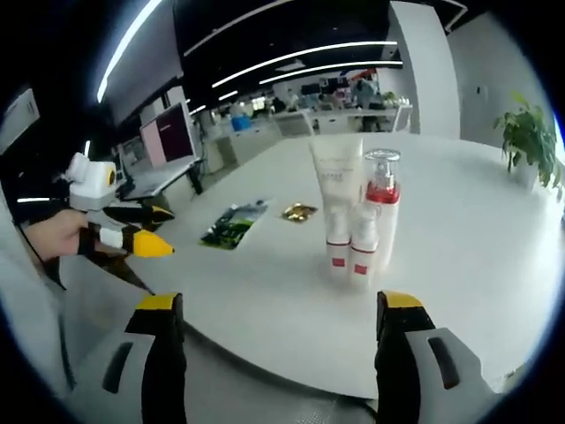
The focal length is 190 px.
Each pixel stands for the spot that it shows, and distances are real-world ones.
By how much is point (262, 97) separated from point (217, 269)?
4803mm

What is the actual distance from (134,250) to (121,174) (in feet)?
4.594

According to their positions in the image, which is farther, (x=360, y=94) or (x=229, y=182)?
(x=360, y=94)

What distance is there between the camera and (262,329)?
0.207 meters

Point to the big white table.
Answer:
(494, 256)

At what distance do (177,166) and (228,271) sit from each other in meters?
0.504

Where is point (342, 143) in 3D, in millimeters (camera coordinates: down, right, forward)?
(-72, 64, 176)

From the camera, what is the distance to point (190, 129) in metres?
0.598

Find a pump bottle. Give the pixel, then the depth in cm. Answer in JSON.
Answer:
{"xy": [383, 205], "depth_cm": 17.4}

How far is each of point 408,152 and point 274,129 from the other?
2124mm

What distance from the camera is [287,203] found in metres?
0.464

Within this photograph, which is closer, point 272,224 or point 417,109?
point 272,224

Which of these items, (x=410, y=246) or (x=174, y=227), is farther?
(x=174, y=227)

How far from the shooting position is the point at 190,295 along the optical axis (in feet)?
0.916

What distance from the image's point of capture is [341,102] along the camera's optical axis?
369.5 centimetres

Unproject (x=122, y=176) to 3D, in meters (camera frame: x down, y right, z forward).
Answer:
(-0.283, -1.206, 1.040)

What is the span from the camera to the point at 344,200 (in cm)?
19.4

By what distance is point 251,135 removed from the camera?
2630mm

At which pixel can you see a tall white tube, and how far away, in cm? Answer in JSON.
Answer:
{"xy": [337, 177], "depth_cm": 19.5}

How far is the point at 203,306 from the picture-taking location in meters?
0.254
